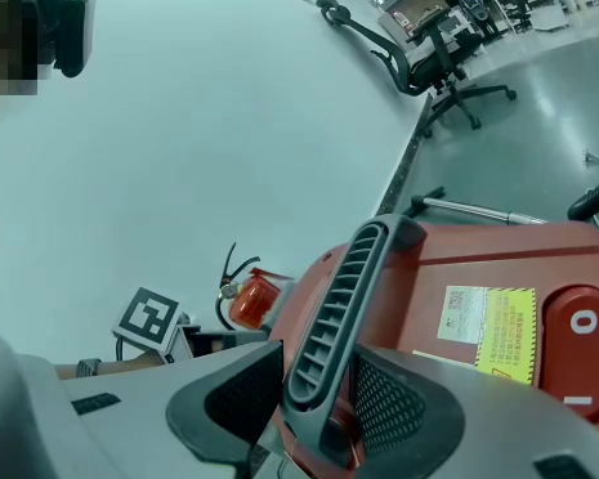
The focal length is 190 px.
pixel of the ribbed grey handle: (340, 301)
